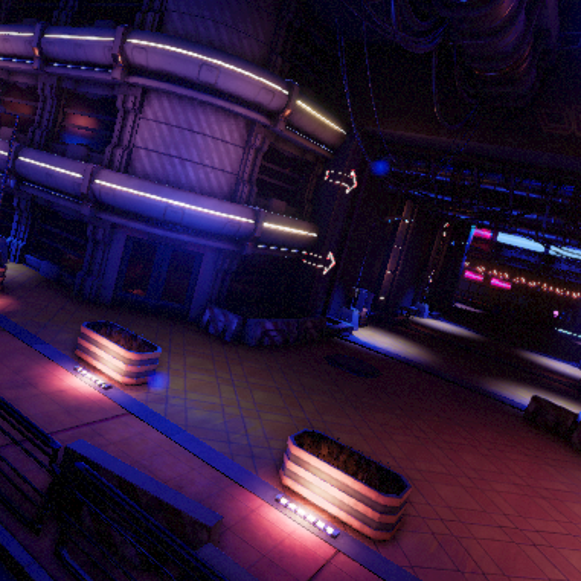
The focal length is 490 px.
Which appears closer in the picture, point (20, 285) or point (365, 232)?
point (20, 285)

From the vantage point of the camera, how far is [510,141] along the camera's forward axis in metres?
17.6

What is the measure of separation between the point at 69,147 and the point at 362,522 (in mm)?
16674

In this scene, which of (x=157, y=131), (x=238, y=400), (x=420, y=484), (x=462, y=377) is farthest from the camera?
(x=462, y=377)

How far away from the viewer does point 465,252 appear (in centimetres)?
4774

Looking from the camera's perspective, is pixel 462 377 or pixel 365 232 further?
pixel 365 232

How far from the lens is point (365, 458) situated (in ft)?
30.8

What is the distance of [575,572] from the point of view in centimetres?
914

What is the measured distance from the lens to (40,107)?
1917 centimetres

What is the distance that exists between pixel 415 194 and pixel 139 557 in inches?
860

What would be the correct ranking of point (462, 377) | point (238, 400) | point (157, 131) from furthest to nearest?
1. point (462, 377)
2. point (157, 131)
3. point (238, 400)

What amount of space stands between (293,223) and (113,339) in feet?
33.3

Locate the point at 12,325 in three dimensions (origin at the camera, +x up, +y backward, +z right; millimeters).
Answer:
(-917, -13160, -7490)

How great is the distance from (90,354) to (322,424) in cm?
597

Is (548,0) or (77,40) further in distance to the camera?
(77,40)

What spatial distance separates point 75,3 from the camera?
1830cm

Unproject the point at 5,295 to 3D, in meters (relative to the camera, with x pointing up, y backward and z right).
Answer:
(-0.11, -15.52, -9.12)

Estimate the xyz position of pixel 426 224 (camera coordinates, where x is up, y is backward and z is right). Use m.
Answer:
(4.76, -34.78, 9.69)

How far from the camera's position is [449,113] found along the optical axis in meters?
18.8

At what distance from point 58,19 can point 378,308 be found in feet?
74.4

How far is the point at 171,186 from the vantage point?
16.0 meters

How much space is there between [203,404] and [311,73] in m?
14.5

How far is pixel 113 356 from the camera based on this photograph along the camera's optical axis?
38.0 feet
